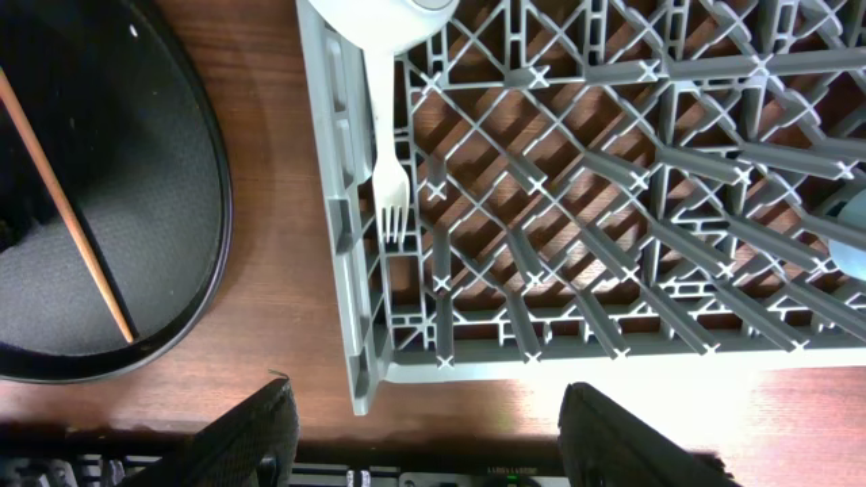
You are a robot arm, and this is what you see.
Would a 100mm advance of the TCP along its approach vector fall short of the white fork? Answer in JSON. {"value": true}
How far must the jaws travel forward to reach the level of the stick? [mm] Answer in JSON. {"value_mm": 247}
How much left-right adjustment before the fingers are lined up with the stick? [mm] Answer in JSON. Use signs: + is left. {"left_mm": 291}
